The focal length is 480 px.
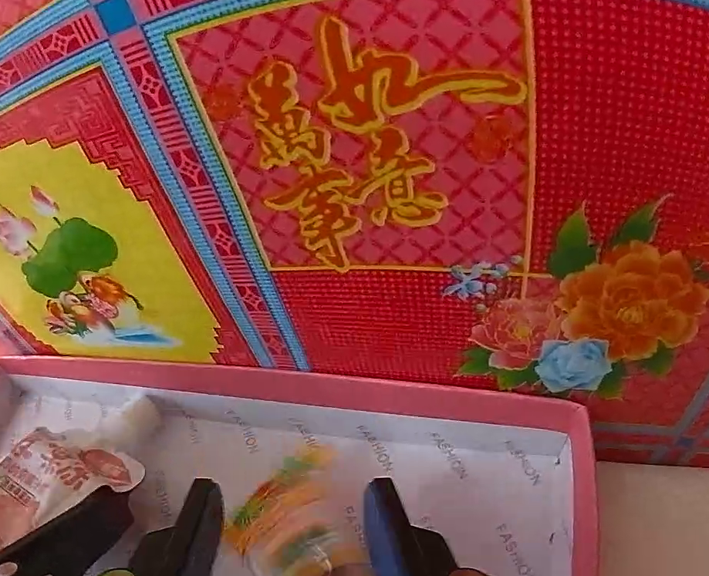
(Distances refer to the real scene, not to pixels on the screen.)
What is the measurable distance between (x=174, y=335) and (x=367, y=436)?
0.077 meters

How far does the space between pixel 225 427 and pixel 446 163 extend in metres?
0.136

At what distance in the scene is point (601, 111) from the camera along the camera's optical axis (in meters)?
0.074

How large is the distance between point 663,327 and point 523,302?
1.58 inches

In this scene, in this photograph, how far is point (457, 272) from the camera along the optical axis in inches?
4.36

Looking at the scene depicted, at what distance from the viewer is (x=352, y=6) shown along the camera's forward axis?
0.234 feet

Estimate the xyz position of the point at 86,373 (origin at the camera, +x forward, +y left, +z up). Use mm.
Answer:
(185, 119, -35)

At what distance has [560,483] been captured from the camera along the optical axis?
0.446ft

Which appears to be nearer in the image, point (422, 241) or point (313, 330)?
point (422, 241)

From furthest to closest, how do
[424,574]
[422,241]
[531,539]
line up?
[531,539]
[422,241]
[424,574]

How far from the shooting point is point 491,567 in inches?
4.93

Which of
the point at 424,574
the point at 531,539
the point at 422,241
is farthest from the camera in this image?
the point at 531,539

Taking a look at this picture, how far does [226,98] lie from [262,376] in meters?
0.100

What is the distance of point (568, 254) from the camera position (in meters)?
0.098

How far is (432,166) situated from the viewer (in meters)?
0.092

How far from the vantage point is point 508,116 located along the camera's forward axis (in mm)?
80

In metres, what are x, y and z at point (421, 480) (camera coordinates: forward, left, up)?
(0.150, -0.024, -0.064)

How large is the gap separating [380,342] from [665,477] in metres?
0.119

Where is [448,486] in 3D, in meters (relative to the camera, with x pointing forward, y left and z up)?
(0.147, -0.033, -0.065)

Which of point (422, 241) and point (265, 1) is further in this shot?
point (422, 241)

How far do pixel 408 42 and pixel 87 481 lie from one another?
0.161 meters

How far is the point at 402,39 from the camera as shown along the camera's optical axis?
0.075 metres
